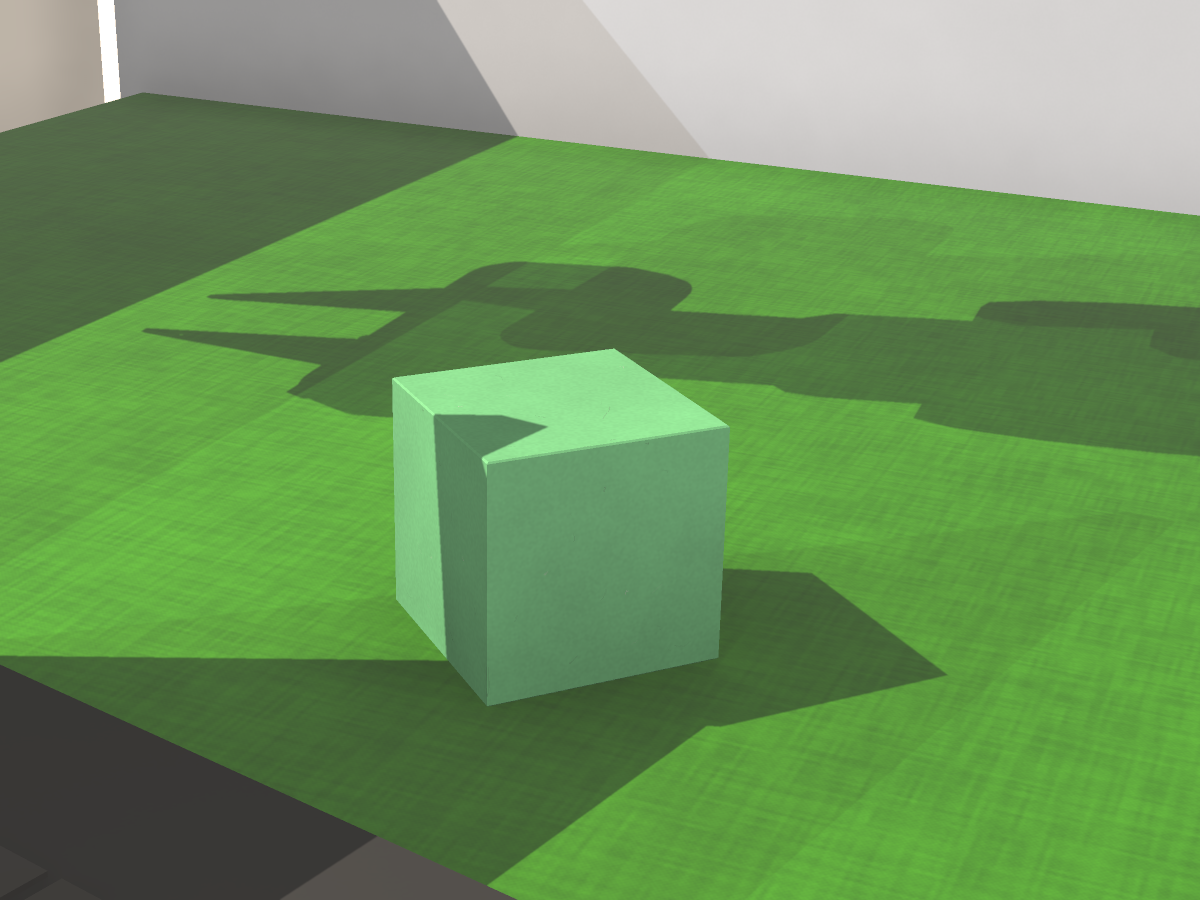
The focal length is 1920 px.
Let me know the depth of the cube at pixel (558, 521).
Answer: 0.333 m.
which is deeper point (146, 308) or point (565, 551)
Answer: Point (146, 308), I'd say.
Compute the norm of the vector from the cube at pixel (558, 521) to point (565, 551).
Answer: I'd say 0.006 m.
